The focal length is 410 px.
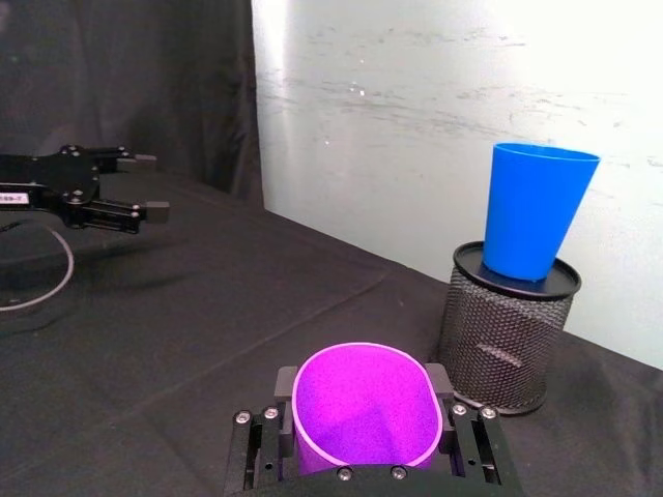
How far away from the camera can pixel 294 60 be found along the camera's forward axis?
3.072 feet

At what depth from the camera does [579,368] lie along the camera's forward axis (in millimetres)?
341

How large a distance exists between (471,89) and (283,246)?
0.43m

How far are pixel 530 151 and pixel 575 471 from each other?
8.14 inches

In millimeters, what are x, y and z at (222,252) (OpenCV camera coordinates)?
(-134, 4, 504)

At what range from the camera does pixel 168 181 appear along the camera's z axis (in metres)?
0.79

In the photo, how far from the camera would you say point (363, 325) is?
378 mm

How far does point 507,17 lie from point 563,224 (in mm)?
523

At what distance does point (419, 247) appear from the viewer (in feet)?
2.77

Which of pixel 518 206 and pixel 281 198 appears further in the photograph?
pixel 281 198

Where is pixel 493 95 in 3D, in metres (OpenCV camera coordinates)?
(0.268, -0.253, 0.667)

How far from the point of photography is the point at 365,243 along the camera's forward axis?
3.082 feet

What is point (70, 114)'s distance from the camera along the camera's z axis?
717 mm

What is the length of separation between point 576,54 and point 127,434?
2.298 feet

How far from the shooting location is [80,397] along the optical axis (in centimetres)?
27.0

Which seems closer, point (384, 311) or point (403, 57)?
point (384, 311)

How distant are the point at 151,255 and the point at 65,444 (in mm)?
272

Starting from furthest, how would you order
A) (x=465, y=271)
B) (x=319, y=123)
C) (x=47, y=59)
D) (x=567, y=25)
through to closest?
(x=319, y=123)
(x=47, y=59)
(x=567, y=25)
(x=465, y=271)

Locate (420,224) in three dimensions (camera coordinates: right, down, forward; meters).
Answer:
(0.180, -0.050, 0.826)

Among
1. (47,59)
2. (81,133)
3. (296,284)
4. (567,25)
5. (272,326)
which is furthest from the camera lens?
(81,133)

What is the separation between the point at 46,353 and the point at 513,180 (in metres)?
0.35

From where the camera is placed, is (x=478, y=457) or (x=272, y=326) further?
(x=272, y=326)

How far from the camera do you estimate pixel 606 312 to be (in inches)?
25.24
